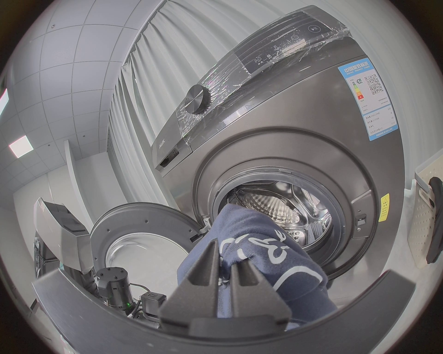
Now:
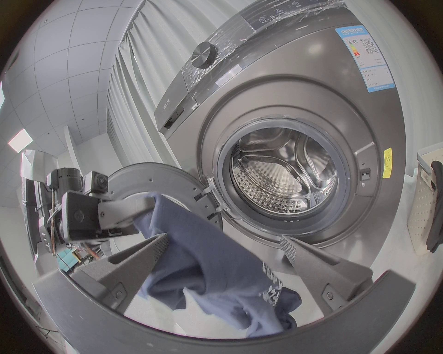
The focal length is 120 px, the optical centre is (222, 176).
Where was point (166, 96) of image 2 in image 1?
[161, 135]
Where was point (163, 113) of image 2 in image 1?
[158, 151]
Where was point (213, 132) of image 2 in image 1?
[207, 177]
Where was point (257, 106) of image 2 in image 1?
[252, 157]
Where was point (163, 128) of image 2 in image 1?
[158, 166]
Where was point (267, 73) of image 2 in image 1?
[262, 125]
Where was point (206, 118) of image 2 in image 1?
[201, 164]
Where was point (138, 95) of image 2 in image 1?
[138, 120]
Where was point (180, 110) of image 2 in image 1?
[175, 152]
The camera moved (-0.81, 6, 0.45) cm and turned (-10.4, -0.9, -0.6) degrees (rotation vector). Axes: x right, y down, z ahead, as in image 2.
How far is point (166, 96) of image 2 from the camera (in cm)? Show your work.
Match in image 1: (161, 135)
Lens distortion: too large to triangulate
Depth by eye ≈ 30.6 cm
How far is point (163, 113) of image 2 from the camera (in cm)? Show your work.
Match in image 1: (158, 151)
Lens distortion: too large to triangulate
Depth by eye ≈ 33.9 cm
